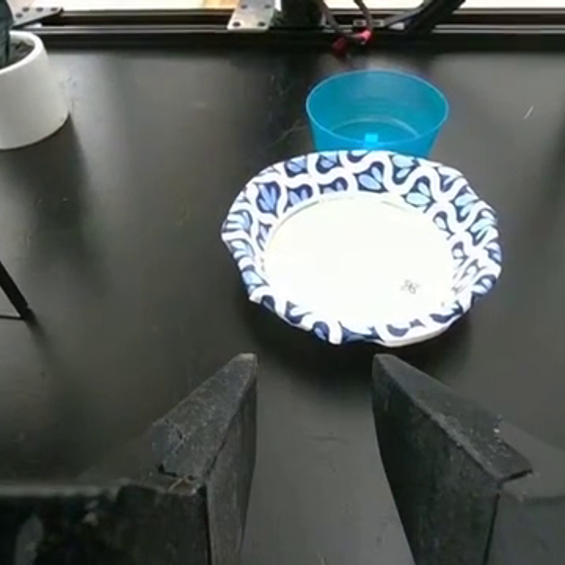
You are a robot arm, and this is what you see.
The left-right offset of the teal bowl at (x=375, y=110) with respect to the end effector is 8.8 centimeters right.
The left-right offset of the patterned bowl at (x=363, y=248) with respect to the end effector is 5.7 centimeters right.
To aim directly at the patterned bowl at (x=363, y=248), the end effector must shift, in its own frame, down.
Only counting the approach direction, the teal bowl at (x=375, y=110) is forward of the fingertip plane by 40.9 centimeters.
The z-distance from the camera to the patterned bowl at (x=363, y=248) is 36.8 centimeters.
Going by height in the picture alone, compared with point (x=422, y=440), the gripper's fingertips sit higher.
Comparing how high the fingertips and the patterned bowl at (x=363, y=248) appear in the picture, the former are lower.
